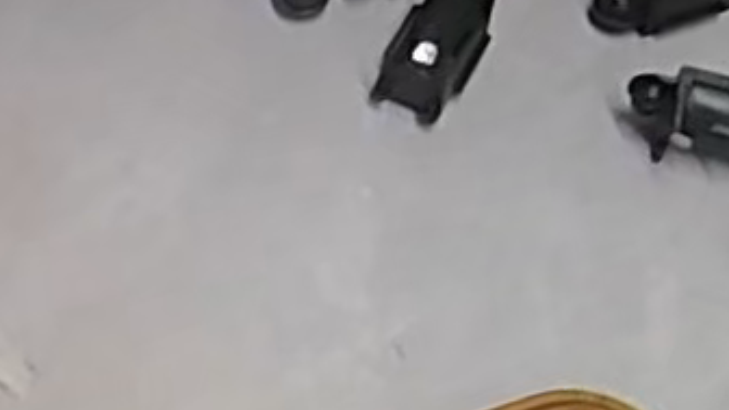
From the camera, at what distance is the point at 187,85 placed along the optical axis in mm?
289

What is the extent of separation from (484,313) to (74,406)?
0.080 metres

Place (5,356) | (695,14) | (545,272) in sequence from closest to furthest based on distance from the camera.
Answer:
1. (5,356)
2. (545,272)
3. (695,14)

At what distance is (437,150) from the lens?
287 millimetres

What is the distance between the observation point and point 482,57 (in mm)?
298

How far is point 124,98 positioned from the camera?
0.285m

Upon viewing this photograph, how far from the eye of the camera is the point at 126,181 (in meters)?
0.274

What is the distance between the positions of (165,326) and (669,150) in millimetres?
110

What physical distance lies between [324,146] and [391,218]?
0.071 feet

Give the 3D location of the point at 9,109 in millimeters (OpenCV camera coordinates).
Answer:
(-73, -20, 280)

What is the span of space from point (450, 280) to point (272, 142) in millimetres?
47

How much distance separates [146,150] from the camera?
0.278m

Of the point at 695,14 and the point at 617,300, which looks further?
the point at 695,14

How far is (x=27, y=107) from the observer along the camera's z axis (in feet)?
0.923

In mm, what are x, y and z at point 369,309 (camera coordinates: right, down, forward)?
(1, 20, 264)

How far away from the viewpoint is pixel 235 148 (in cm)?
28.2

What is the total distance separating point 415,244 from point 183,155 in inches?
1.98

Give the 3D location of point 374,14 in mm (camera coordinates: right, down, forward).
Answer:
(2, -41, 305)

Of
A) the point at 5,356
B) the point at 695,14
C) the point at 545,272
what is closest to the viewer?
the point at 5,356

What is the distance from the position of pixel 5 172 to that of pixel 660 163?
0.437ft

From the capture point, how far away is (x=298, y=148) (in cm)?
28.3

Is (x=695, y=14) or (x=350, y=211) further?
(x=695, y=14)
